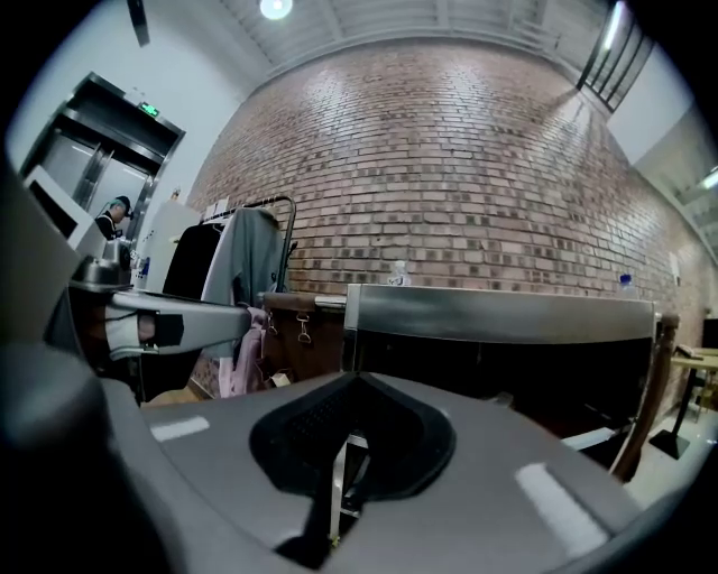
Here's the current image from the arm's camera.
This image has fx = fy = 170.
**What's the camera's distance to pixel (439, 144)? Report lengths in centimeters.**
75.4 cm or so.

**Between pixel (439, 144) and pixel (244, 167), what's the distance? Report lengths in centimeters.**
Around 166.9 cm.

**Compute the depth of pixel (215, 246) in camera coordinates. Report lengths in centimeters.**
71.1 cm.

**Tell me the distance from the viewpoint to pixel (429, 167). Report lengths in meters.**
Maybe 0.755 m.

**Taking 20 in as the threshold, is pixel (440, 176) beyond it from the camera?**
Yep

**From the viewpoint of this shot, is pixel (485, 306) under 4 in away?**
Nope

